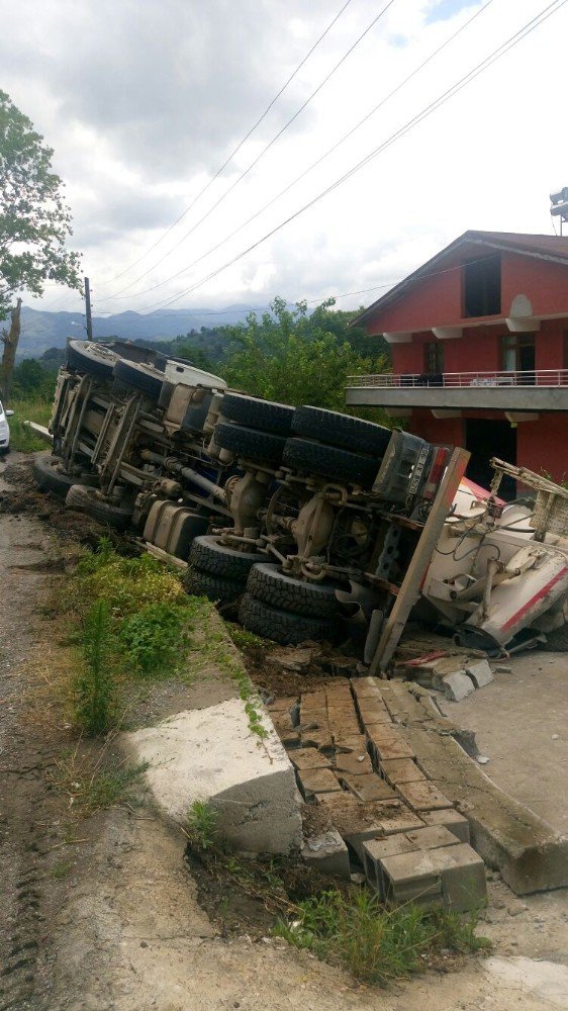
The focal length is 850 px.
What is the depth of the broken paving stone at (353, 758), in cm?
458.6
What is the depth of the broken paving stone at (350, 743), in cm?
480.1
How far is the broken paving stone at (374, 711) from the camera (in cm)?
522.7
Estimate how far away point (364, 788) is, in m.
4.273
